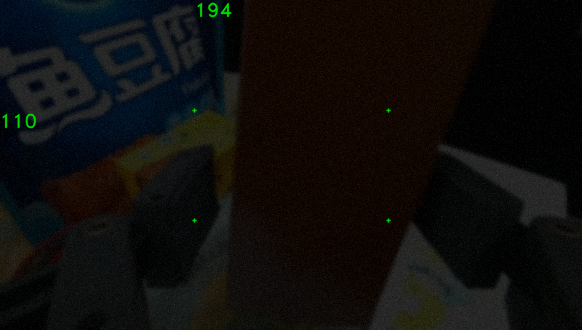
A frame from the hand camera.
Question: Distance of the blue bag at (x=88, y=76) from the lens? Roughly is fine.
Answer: 145 mm

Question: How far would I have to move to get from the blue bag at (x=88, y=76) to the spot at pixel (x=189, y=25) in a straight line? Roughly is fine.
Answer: 74 mm

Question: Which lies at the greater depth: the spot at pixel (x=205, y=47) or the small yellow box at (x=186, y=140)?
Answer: the spot at pixel (x=205, y=47)

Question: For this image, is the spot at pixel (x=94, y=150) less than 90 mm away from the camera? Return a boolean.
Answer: false

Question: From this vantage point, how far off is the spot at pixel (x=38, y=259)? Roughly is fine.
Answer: 132 mm

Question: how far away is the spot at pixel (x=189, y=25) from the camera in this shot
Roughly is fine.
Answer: 191 mm

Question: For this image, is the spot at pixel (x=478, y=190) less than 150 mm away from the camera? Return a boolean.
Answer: true

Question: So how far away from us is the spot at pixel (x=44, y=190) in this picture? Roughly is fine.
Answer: 144 mm

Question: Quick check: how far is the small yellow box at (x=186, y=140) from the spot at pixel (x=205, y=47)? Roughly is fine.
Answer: 88 mm

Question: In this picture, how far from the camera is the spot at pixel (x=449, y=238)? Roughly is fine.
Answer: 83 mm

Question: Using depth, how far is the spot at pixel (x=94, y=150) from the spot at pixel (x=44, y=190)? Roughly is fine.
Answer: 29 mm

